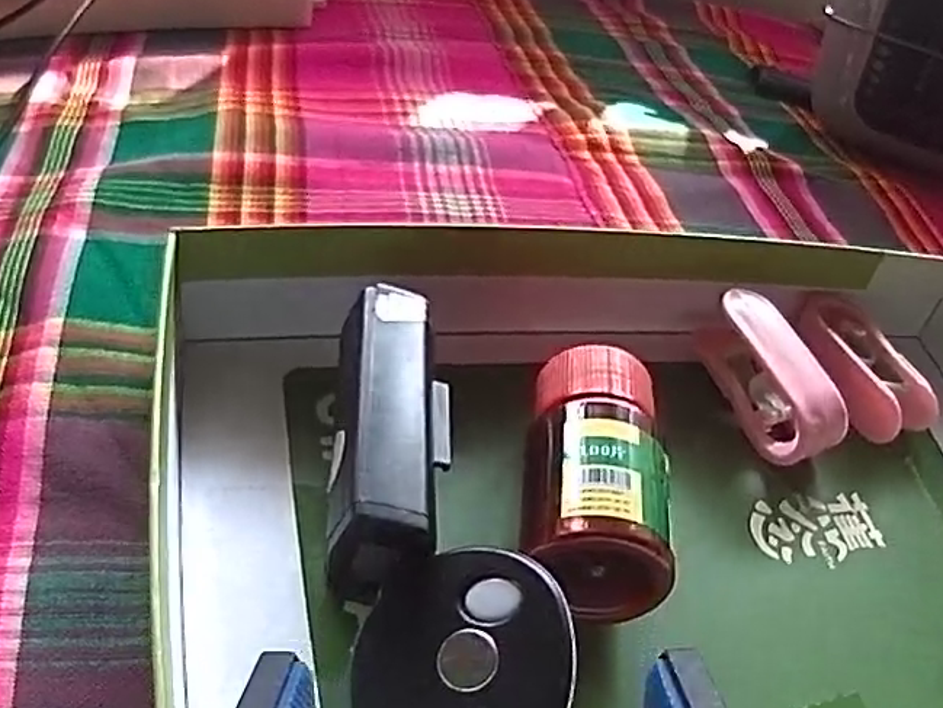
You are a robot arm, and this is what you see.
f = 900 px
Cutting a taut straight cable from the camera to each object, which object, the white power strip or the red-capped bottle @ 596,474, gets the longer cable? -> the white power strip
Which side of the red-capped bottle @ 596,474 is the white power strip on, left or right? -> left
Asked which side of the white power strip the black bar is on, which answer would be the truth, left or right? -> right
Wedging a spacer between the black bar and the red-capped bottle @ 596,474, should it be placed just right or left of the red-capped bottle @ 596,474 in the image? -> left
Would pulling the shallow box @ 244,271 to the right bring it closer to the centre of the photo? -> yes
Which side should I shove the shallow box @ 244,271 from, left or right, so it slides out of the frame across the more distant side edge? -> left
